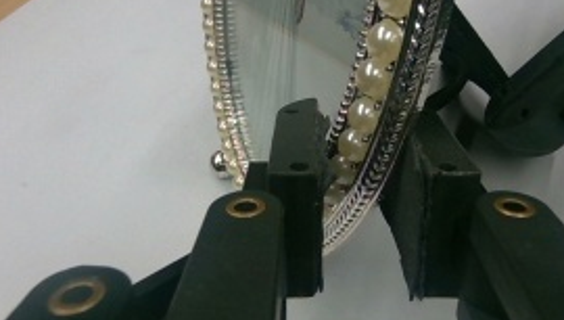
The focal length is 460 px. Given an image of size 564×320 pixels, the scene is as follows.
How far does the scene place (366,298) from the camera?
5.96 inches

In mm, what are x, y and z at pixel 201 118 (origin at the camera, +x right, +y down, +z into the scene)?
(-39, -21, 228)

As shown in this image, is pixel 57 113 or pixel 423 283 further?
pixel 57 113

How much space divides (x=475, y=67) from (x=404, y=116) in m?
0.08

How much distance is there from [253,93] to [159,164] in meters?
0.07

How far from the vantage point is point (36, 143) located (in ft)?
0.80

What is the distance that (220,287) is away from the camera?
0.06 metres

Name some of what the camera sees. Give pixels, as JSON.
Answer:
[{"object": "pearl-edged mirror", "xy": [341, 34]}]

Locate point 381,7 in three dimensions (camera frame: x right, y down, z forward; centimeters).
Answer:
(1.9, -2.9, 8.3)

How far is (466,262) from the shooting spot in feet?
0.26

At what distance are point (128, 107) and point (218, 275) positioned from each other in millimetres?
200

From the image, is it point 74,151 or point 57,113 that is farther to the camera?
point 57,113

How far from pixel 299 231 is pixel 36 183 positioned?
18.4 centimetres

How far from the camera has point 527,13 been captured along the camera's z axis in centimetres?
22.5

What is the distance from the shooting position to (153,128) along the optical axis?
0.758 ft

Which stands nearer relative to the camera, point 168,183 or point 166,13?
point 168,183

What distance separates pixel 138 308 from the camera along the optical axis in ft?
0.22

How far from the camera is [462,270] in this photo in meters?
0.08
